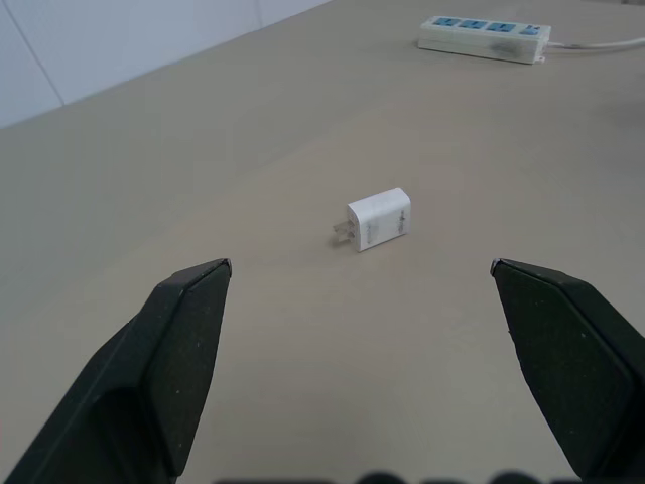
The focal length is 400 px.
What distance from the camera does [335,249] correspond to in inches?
11.89

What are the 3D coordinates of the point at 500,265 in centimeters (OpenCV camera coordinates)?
(4.4, 0.6, 9.9)

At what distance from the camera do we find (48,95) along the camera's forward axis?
1.941 ft

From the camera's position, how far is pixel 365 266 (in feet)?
0.943

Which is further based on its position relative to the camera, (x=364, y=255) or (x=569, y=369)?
(x=364, y=255)

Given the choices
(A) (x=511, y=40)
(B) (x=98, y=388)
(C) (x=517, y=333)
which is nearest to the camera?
(B) (x=98, y=388)

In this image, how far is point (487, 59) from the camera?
1.823ft

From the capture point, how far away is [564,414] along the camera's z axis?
0.074 meters

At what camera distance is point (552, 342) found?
77mm

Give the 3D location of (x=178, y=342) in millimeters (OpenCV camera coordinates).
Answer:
(-25, 17, 69)

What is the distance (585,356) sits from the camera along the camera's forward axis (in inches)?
2.66

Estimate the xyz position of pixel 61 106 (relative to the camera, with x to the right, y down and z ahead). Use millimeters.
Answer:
(-409, -216, 616)

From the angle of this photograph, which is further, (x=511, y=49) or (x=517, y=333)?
(x=511, y=49)

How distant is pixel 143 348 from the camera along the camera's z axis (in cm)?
6.2

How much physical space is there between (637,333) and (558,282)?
16 mm

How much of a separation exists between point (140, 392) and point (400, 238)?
26.4 centimetres

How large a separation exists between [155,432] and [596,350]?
0.073 metres

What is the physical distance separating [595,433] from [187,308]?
0.074 metres

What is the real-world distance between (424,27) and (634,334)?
0.633 meters

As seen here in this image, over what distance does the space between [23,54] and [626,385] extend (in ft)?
2.418

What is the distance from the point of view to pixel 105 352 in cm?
6.2

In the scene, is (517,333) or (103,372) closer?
(103,372)

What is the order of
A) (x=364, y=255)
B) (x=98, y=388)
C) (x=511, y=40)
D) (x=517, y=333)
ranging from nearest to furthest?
1. (x=98, y=388)
2. (x=517, y=333)
3. (x=364, y=255)
4. (x=511, y=40)
